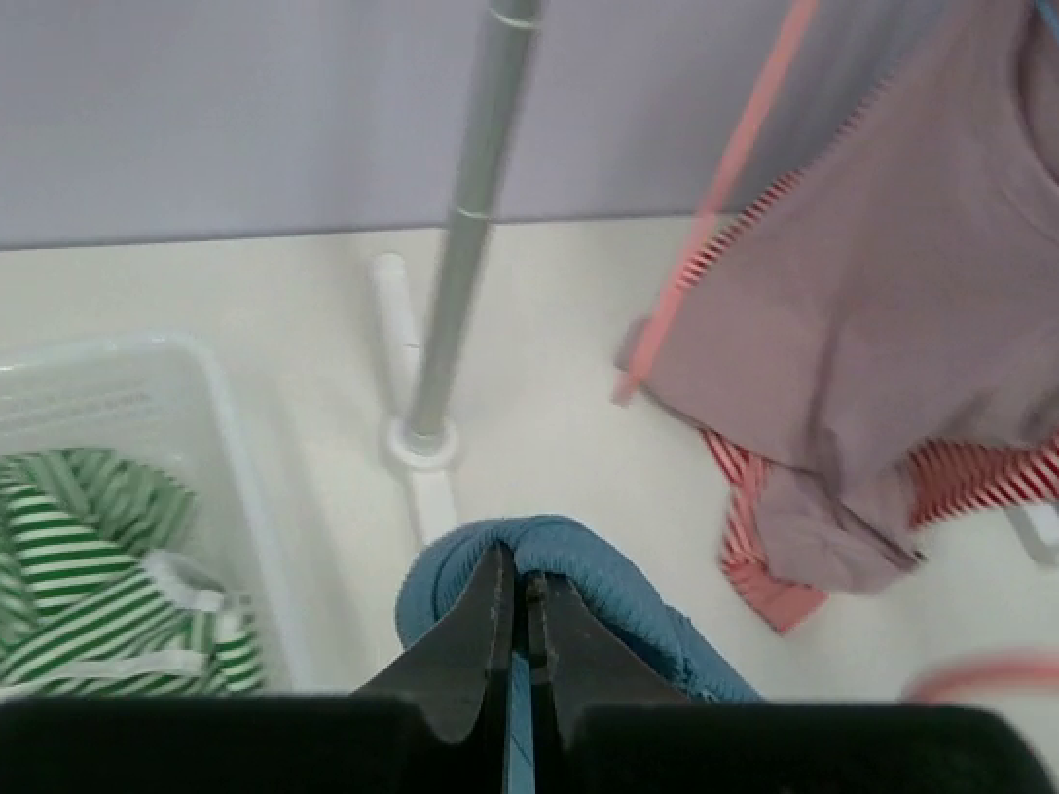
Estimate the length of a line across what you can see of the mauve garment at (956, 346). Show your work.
Physical size ~ 26.8 cm
Edge pixels: (800, 181), (1042, 437)
Apparent size = sqrt((1042 - 800)**2 + (437 - 181)**2) = 352 px
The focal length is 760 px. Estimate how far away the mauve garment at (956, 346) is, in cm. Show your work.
Distance from the camera = focal length * physical size / apparent size = 760 * 26.8 / 352 = 57.9 cm
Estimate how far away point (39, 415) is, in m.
0.48
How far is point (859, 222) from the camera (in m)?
0.60
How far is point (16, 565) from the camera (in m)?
0.42
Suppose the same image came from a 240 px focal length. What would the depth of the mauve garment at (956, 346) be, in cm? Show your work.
Distance from the camera = focal length * physical size / apparent size = 240 * 26.8 / 352 = 18.3 cm
